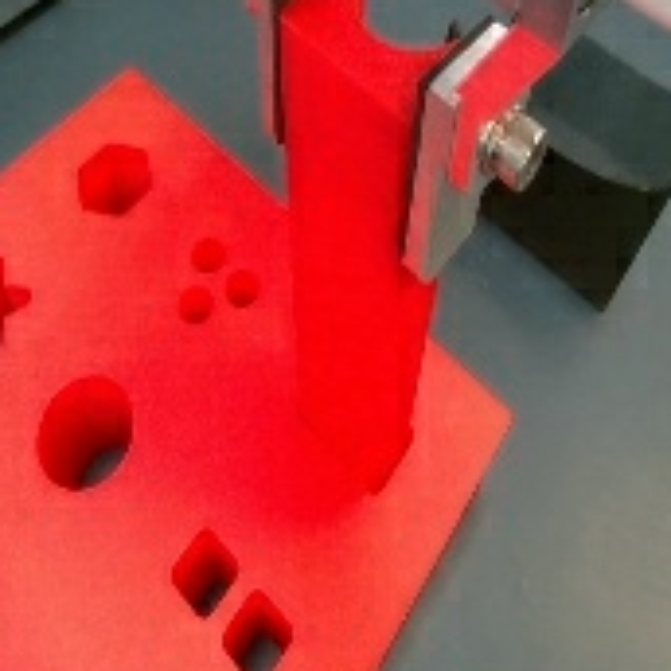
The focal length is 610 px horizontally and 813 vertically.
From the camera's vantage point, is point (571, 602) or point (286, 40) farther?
point (571, 602)

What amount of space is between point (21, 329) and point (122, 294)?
40 mm

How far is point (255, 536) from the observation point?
0.696ft

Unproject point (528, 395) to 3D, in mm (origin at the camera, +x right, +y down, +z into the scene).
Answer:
(92, 21, 294)

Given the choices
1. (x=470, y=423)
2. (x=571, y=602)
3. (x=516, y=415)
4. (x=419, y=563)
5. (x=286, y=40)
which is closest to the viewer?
(x=286, y=40)

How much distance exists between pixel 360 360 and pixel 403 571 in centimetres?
7.0

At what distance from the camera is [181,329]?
0.242 metres

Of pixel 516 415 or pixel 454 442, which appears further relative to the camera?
pixel 516 415

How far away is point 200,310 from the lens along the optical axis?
25.5 cm

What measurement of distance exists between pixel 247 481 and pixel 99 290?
0.088 m

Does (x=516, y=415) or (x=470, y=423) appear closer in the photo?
(x=470, y=423)

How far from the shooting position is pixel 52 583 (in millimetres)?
202

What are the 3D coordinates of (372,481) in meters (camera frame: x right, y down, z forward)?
(0.013, 0.038, 0.216)

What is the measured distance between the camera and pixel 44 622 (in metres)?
0.197

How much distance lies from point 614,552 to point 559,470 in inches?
1.30

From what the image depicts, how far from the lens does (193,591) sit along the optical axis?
0.736ft

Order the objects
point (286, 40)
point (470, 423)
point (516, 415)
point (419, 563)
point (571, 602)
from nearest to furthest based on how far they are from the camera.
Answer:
point (286, 40) → point (419, 563) → point (470, 423) → point (571, 602) → point (516, 415)

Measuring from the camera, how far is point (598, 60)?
0.352 m

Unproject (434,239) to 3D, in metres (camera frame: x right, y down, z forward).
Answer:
(0.020, -0.015, 0.124)

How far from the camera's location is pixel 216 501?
216 millimetres

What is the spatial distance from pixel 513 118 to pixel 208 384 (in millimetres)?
157

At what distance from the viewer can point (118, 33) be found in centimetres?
38.1

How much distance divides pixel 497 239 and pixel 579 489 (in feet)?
0.354
